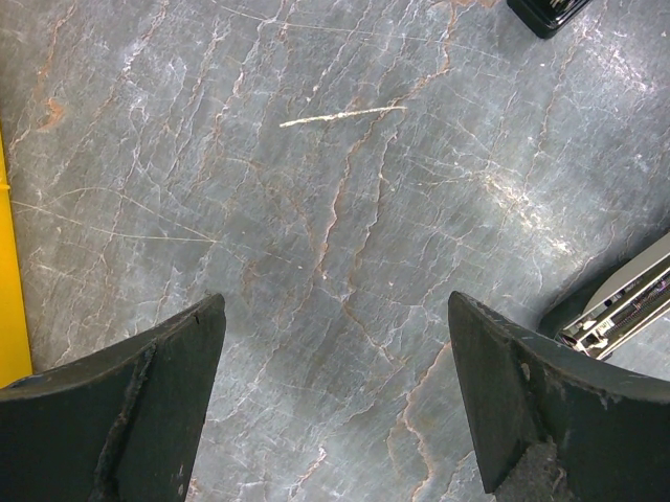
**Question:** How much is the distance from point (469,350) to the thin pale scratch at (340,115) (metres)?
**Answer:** 0.15 metres

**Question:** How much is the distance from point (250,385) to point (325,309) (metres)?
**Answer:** 0.06 metres

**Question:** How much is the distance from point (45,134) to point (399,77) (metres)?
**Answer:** 0.21 metres

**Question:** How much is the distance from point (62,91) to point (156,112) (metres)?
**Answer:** 0.06 metres

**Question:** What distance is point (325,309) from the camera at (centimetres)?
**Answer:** 23 centimetres

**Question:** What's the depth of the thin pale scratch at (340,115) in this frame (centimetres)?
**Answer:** 22 centimetres

